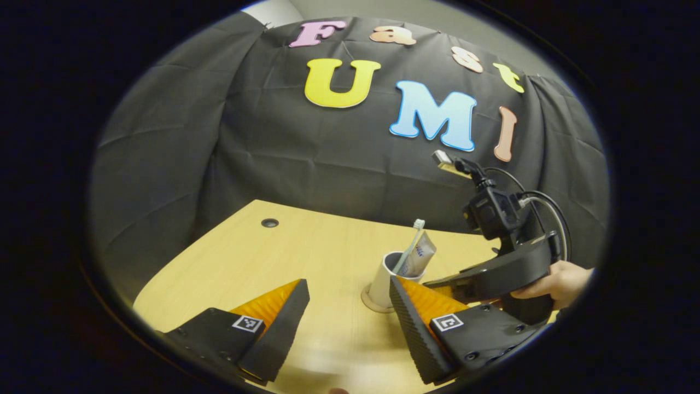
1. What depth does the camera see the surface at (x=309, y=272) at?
about 15in
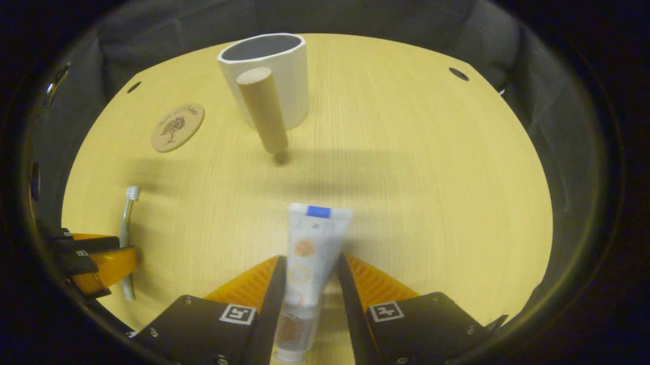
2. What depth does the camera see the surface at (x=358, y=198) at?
about 6in
